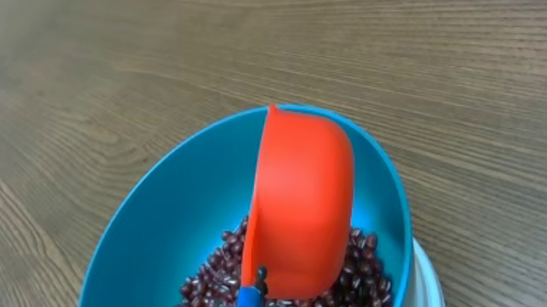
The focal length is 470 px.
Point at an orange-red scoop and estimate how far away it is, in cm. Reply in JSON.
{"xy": [305, 165], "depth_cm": 14.0}
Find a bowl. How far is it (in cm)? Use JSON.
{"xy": [187, 202], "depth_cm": 28.0}
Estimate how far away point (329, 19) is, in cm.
45.5
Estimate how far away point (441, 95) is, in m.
0.34
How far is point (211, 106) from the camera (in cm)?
46.4
